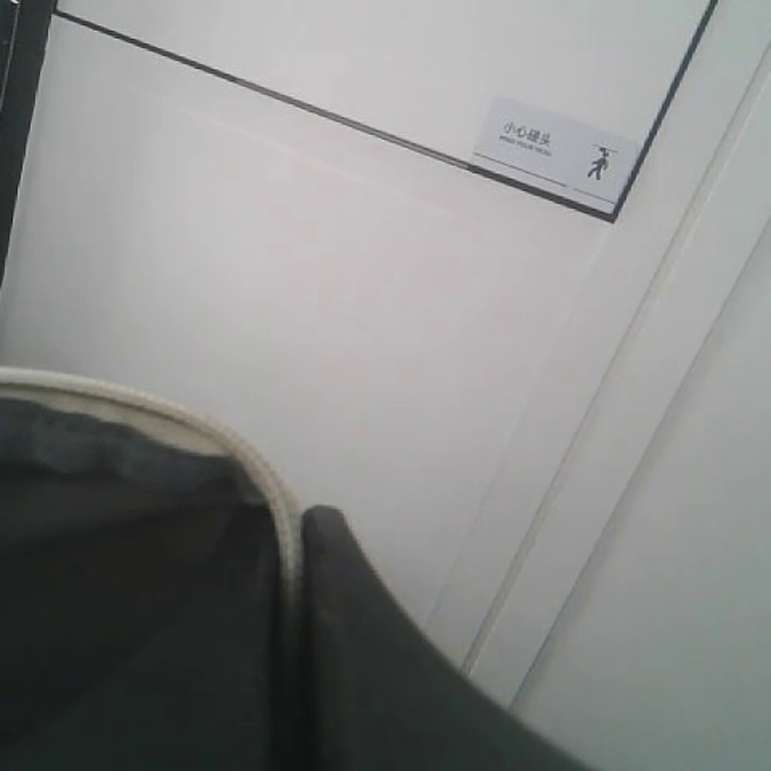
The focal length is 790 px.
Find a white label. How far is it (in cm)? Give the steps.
Location: (554, 153)
Endpoints: (484, 128), (626, 179)
Size in the image = sqrt((626 - 484)^2 + (179 - 128)^2) = 151 px
Actual size: about 13.4 cm
Distance from the camera = focal length * actual size / size in the image = 790 * 13.4 / 151 = 70.1 cm
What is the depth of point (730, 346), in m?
0.716
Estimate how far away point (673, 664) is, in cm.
80.9
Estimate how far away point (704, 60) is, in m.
0.667
